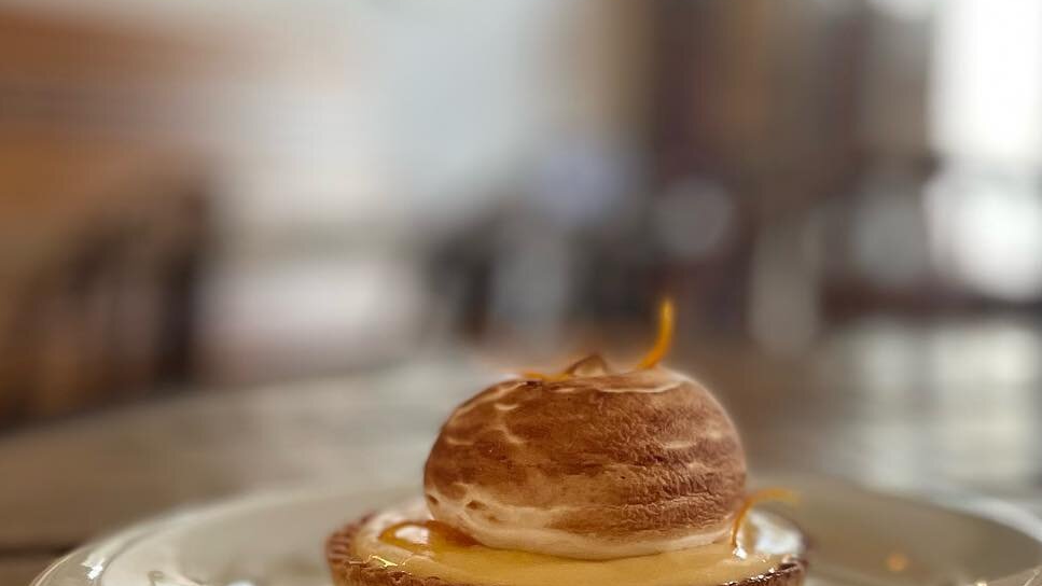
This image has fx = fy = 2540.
From the camera, how far is the toasted meringue dome? (in m) No need to be exact. Answer: approx. 0.45 m
how far away is point (599, 543) from the camera in this shot
(in m) No need to be exact. Answer: approx. 0.45 m
Camera-to-point (642, 525) range? (in m) No need to be exact. Answer: approx. 0.45 m
Give me the depth of point (714, 538). (in m) No need to be exact. Answer: approx. 0.46 m
What's the z-distance of the dessert on plate from the camera? (in m) No need to be exact. Answer: approx. 0.45 m
